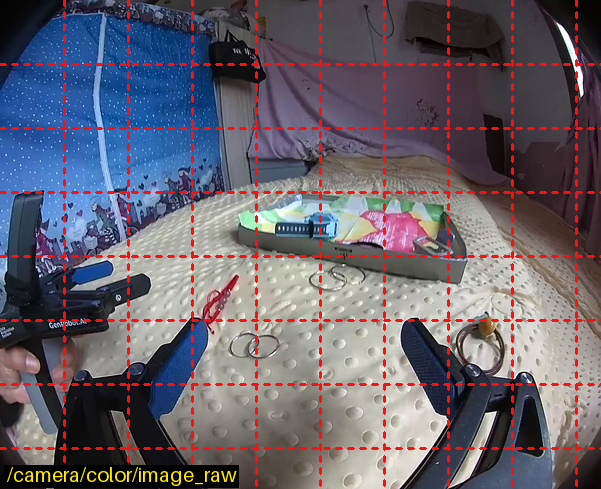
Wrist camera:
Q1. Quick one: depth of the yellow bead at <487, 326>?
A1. Close to 15.6 cm.

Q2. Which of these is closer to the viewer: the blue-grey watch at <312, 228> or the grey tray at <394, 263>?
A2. The grey tray is closest.

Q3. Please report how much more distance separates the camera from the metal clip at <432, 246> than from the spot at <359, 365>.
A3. The metal clip at <432, 246> is farther by 12.6 cm.

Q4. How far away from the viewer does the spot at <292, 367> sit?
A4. It's about 16.8 cm away.

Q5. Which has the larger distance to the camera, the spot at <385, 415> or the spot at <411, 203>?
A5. the spot at <411, 203>

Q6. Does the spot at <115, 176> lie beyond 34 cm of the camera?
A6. yes

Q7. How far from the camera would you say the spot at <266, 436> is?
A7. Depth: 11.2 cm.

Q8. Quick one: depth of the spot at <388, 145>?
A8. Roughly 121.2 cm.

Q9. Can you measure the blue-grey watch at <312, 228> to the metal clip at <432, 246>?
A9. Just about 17.3 cm.

